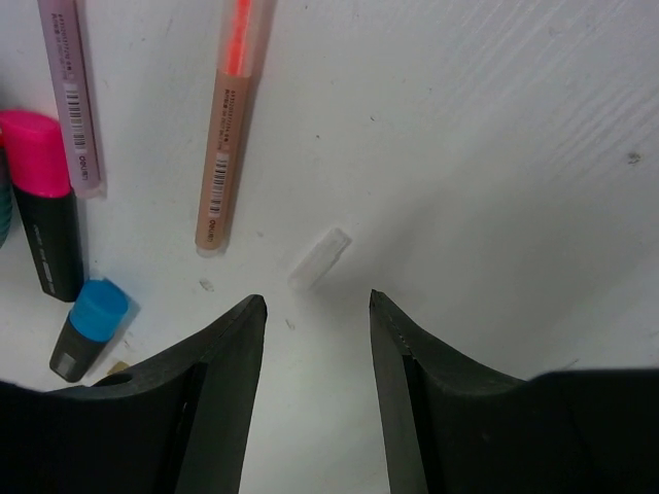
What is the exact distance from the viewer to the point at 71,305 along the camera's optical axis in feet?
0.802

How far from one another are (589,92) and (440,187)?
51 millimetres

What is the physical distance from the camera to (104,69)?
15.8cm

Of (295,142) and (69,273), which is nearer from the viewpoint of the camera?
(295,142)

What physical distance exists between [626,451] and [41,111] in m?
0.223

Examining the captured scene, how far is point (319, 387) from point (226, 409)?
0.124 metres

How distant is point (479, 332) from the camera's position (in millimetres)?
166

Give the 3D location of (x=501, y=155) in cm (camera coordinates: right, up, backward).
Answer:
(5.5, 3.0, -13.0)

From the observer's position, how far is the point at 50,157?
0.173 metres

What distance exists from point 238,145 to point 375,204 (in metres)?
0.057

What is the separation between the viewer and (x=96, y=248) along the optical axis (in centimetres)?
21.1

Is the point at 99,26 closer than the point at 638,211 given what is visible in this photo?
No

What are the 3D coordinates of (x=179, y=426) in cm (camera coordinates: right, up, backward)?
(-2.6, -3.0, -6.9)

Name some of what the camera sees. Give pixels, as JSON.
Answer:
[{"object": "small clear cap", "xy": [319, 257]}]

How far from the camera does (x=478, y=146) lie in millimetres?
131

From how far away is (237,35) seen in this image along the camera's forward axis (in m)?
0.129

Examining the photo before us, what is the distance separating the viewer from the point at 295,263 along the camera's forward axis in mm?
177

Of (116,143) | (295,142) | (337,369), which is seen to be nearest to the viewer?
(295,142)
